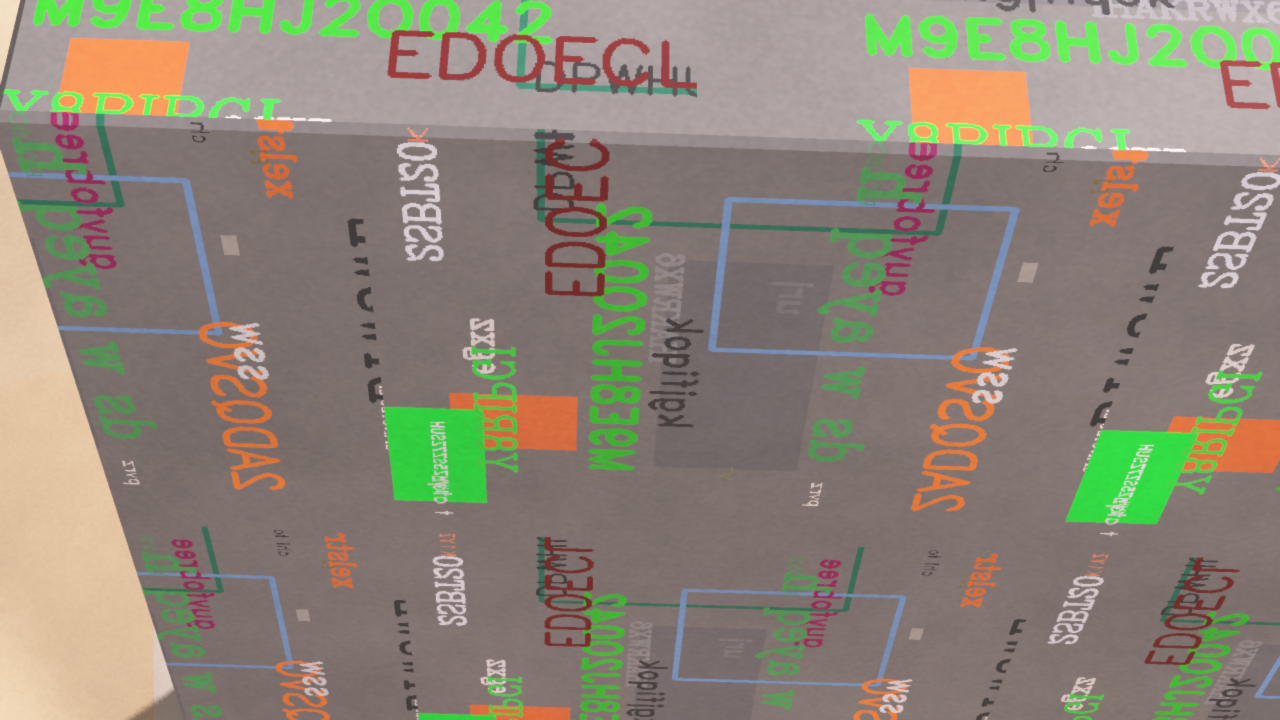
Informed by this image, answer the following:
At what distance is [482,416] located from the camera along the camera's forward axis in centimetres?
23.8

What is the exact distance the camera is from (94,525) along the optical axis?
1.387ft

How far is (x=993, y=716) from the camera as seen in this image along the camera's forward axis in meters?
0.300

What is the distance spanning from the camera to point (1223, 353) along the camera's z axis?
0.742 feet

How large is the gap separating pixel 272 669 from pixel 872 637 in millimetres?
79

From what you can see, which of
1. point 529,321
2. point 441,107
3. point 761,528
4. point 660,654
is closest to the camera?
point 441,107

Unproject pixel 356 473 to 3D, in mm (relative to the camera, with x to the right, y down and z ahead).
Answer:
(-32, 13, 249)

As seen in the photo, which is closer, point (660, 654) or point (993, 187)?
point (993, 187)

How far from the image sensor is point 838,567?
26.5cm

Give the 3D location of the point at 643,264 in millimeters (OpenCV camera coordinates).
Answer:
(0, -9, 215)

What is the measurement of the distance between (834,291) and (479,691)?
0.102 metres

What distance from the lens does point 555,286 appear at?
0.218 metres

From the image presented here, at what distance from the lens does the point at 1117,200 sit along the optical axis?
205mm

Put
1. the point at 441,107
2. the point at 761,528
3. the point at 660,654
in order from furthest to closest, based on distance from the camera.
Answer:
the point at 660,654 > the point at 761,528 > the point at 441,107

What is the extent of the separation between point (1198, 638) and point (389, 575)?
10.3cm

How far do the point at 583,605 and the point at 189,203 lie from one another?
0.289ft

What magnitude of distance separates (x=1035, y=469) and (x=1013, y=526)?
0.51 inches

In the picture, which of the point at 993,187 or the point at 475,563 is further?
the point at 475,563

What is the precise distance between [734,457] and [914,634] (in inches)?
1.93

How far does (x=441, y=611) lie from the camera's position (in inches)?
10.89

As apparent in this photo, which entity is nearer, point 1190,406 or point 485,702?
point 1190,406

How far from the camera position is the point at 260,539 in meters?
0.262

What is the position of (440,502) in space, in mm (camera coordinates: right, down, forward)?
(-23, 16, 254)
